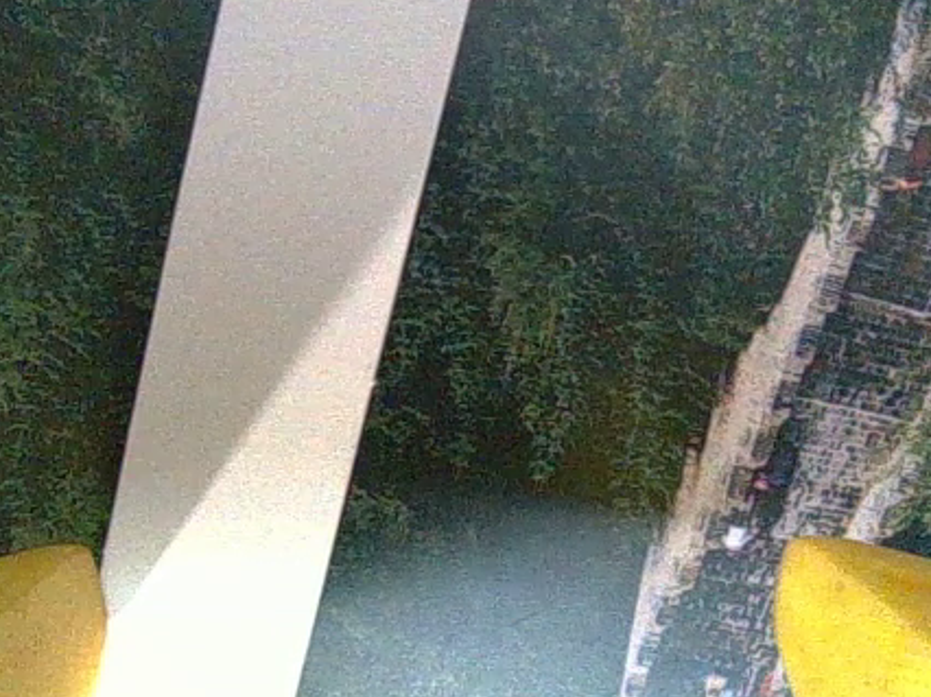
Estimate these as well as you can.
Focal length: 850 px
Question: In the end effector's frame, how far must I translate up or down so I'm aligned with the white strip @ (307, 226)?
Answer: Up: 3.3cm.

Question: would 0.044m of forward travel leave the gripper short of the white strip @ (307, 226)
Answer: No.

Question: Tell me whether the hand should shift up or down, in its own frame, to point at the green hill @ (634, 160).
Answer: Up.

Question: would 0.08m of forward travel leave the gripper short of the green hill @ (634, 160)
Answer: No.

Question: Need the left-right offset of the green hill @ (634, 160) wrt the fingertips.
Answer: Right: 2.4cm.

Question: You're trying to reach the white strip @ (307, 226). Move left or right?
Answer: Left.

